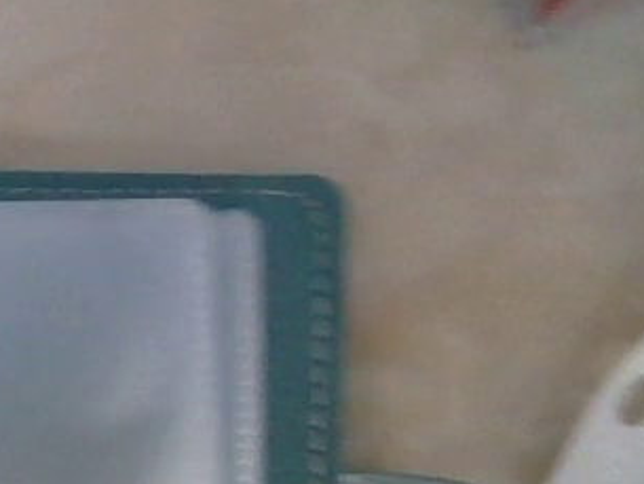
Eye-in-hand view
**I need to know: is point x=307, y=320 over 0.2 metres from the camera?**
no

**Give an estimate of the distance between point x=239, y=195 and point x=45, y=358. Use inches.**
About 1.3 inches apart.

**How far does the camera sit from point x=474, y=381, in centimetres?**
The camera is 12.1 centimetres from point x=474, y=381.

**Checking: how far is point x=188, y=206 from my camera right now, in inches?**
Somewhere near 4.4 inches.

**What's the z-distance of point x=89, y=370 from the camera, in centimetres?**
It's about 10.8 centimetres away.

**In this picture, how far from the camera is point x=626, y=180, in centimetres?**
That's 12.6 centimetres.

